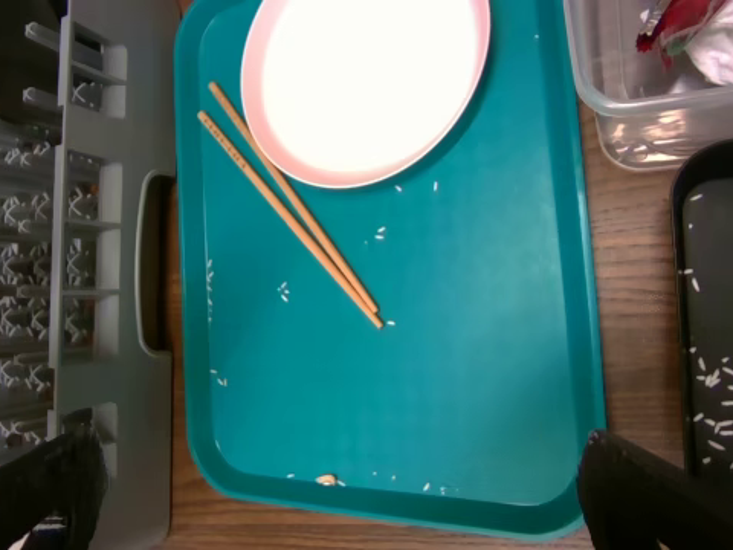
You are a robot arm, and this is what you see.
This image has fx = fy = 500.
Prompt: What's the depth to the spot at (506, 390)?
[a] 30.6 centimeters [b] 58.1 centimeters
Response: [a] 30.6 centimeters

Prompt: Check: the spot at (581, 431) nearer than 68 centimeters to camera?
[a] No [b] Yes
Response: [b] Yes

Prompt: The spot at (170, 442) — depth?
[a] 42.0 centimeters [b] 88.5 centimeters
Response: [a] 42.0 centimeters

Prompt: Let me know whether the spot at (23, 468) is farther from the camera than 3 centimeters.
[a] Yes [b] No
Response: [a] Yes

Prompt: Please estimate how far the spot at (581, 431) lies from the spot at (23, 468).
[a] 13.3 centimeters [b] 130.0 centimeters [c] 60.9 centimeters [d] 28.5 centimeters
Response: [d] 28.5 centimeters

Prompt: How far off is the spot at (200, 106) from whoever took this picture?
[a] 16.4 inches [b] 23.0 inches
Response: [a] 16.4 inches

